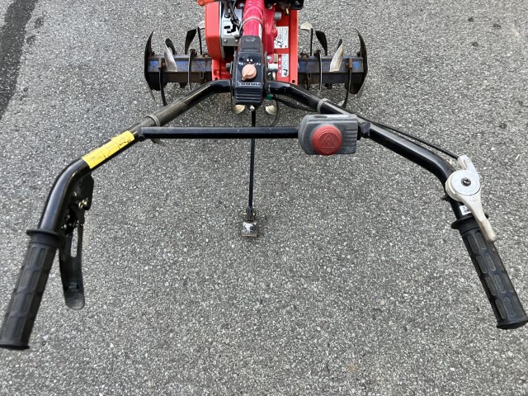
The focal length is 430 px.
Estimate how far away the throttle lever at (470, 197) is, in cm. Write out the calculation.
Edges: (463, 155), (488, 241)
True size ≈ 12.2 cm
Size in the image = sqrt((488 - 463)^2 + (241 - 155)^2) = 90 px
Depth = focal length * true size / size in the image = 430 * 12.2 / 90 = 58.3 cm
